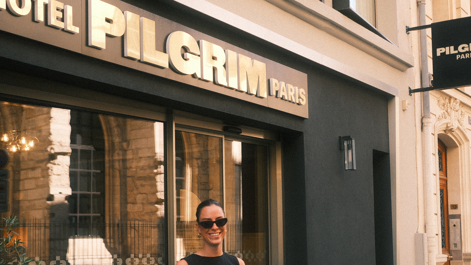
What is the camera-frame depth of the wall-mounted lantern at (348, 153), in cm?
799.1
